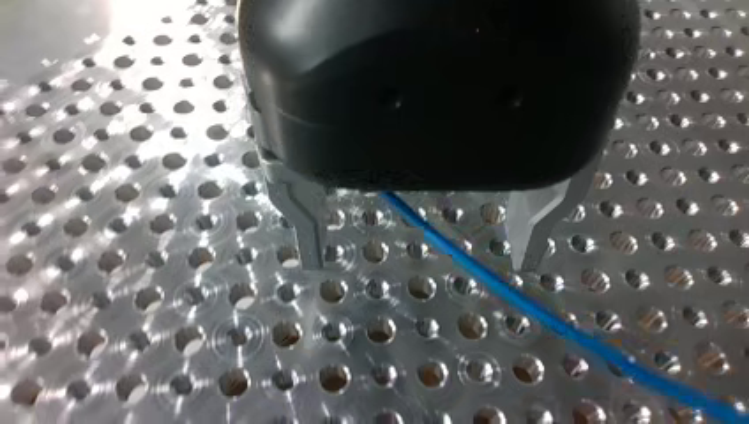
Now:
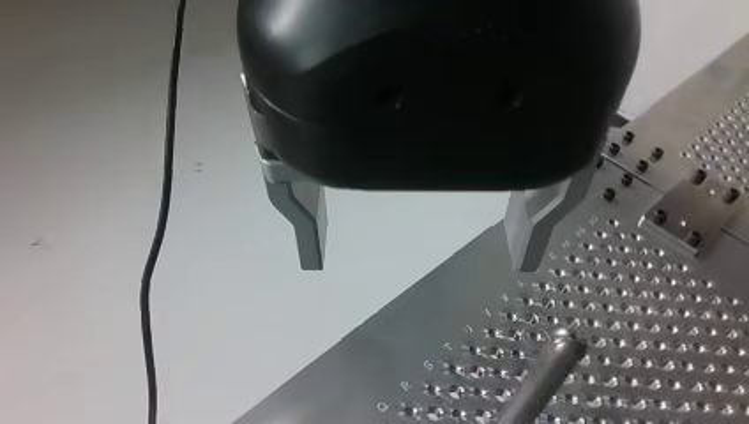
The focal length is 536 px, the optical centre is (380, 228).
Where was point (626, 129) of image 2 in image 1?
out of view
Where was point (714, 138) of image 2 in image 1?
out of view
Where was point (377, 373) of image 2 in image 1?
out of view
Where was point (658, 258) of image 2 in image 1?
out of view
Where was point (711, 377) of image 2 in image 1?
out of view
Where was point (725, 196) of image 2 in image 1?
out of view
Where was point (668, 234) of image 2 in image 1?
out of view
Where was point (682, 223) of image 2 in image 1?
out of view
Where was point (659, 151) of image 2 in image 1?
out of view
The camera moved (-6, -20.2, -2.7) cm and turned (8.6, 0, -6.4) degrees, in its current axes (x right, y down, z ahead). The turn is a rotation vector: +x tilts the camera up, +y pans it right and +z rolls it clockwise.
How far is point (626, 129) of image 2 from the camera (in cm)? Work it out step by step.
Match in image 1: out of view, so can't triangulate
Depth ~ 52.6 cm
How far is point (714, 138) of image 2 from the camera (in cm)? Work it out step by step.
Match in image 1: out of view, so can't triangulate
Depth ~ 53.3 cm
